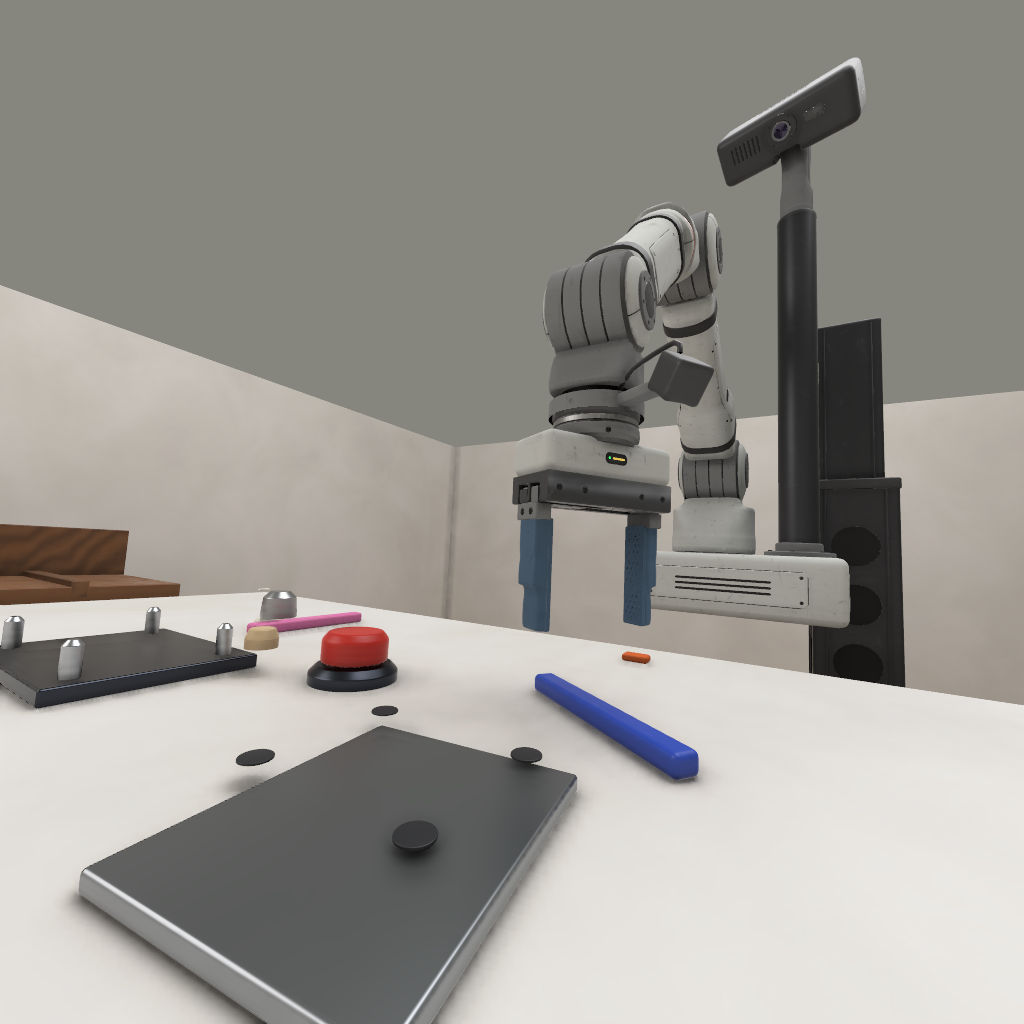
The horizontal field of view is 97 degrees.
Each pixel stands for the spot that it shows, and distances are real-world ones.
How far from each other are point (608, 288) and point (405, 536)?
2116mm

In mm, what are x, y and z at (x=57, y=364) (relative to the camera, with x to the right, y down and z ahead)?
(-1211, -393, 1214)

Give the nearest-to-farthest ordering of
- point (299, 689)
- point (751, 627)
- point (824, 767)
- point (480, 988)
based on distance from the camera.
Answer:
point (480, 988) < point (824, 767) < point (299, 689) < point (751, 627)

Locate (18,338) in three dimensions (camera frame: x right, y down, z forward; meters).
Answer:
(-1.249, -0.439, 1.152)

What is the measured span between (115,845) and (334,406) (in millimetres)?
1980

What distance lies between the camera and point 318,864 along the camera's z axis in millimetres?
148

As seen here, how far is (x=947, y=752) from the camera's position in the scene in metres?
0.286

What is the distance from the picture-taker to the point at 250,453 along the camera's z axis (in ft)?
5.408

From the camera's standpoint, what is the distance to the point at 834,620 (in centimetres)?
58.1

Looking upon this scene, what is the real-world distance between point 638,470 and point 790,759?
197 millimetres

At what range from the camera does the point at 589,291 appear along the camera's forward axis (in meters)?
0.312

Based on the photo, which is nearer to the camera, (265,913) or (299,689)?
(265,913)

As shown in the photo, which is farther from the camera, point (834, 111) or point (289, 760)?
point (834, 111)

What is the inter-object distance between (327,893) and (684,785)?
171mm

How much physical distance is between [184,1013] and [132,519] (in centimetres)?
162.9

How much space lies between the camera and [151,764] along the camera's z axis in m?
0.224

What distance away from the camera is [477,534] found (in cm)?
252.3

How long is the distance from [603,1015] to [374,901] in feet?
0.221

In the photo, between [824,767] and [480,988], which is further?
[824,767]

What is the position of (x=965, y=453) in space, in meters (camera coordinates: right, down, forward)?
(1.518, -0.196, 1.524)

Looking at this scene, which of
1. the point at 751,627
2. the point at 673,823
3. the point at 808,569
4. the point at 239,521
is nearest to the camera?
the point at 673,823

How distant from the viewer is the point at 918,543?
5.128 ft

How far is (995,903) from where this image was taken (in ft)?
0.513
